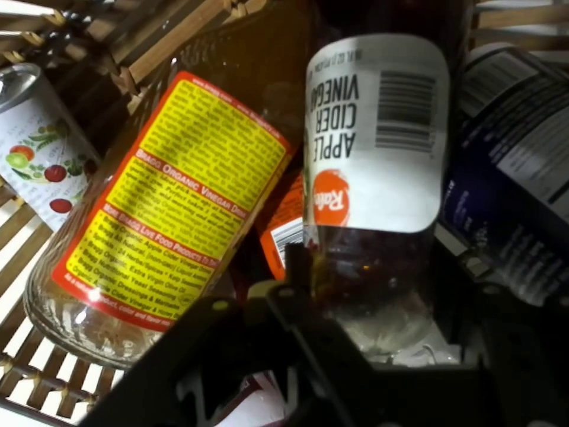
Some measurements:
> How far does the spot at pixel <466, 188> lie from the point of view of this shot? (Unit: cm) Answer in JSON.
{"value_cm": 18.2}
> How far does the spot at pixel <131, 193> lie from the point of view of this shot? (Unit: cm) Answer in JSON.
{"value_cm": 16.4}
> How far does the yellow-labelled bottle located at <171, 202> lie from the point of view of this shot? (Unit: cm) Answer in JSON.
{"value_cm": 16.4}
> How far does the can located at <26, 149> lie from the point of view of this shot? (Unit: cm) Answer in JSON.
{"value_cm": 17.9}
> How far does the dark blue container located at <568, 161> lie from the point of view of this shot? (Unit: cm) Answer in JSON.
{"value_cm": 15.6}
> How far does the spot at pixel <150, 118> lie from the point of view of this shot? (Unit: cm) Answer in JSON.
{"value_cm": 17.0}
> Camera-to-spot at pixel <336, 248> range? (Unit: cm) Answer in JSON.
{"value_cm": 14.3}
> How far is it from the dark blue container located at <568, 161> over to the yellow-labelled bottle located at <171, 202>? (Unit: cm) Answer in JSON.
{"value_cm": 14.5}
